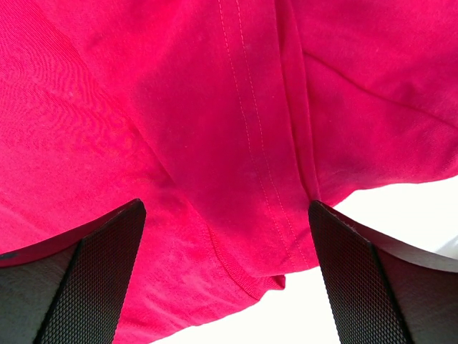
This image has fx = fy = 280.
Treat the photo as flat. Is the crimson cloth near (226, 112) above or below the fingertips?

above

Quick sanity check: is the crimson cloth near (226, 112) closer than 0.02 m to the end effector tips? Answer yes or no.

no

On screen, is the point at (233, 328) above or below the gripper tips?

below

